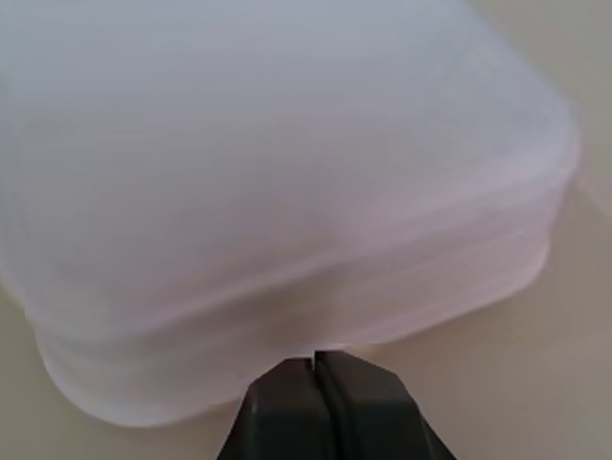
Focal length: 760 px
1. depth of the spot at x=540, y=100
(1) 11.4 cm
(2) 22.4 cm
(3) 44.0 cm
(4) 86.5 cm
(1)
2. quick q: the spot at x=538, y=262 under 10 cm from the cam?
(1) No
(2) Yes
(1)
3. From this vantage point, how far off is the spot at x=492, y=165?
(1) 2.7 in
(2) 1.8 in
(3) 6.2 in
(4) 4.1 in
(4)
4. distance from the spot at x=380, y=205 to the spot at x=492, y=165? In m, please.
0.018 m.
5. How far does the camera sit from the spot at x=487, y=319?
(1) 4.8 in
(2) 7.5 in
(1)
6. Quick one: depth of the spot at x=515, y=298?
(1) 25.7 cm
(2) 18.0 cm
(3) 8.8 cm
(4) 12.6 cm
(4)
